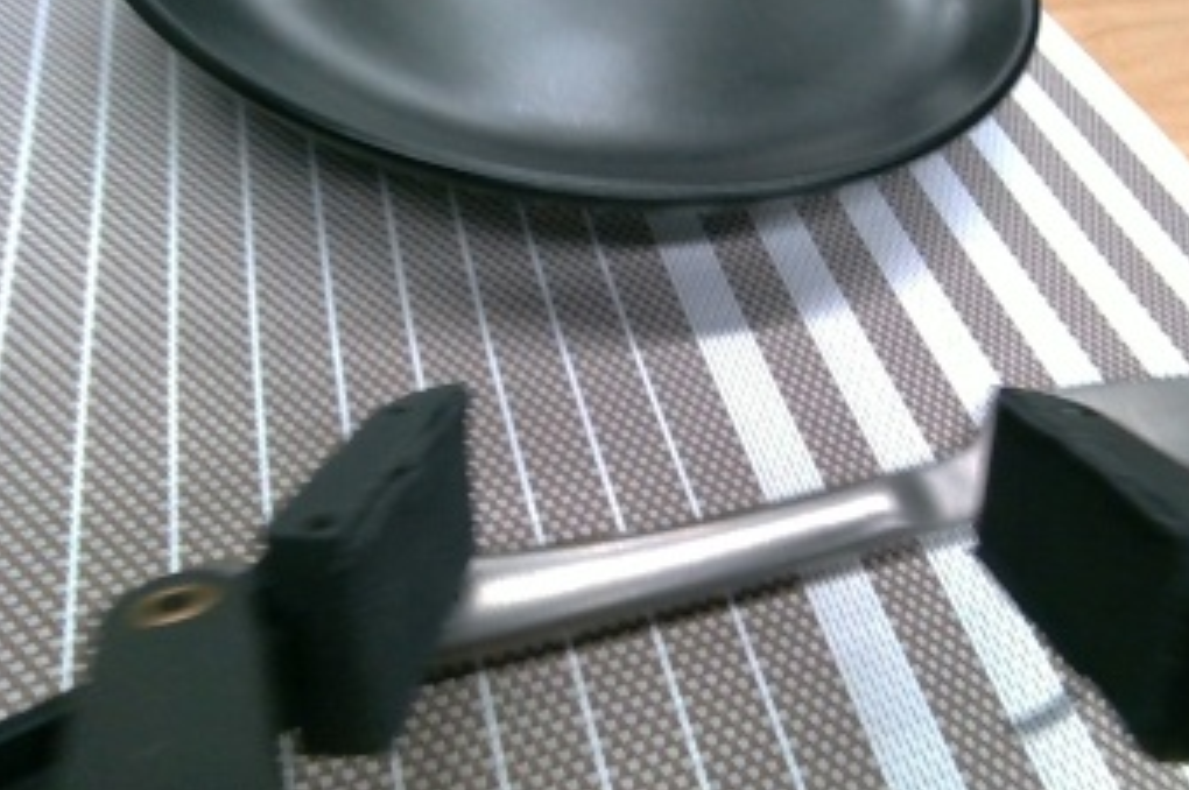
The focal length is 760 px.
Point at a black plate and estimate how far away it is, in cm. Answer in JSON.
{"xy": [631, 85], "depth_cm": 17.5}
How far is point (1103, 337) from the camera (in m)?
0.160
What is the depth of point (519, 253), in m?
0.149
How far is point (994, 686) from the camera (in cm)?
11.6
